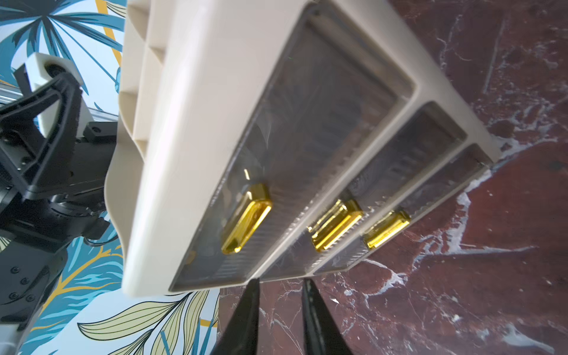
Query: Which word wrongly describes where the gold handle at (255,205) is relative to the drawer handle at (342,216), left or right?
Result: Right.
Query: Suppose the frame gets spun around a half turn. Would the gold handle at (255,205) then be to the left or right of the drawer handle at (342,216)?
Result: Right.
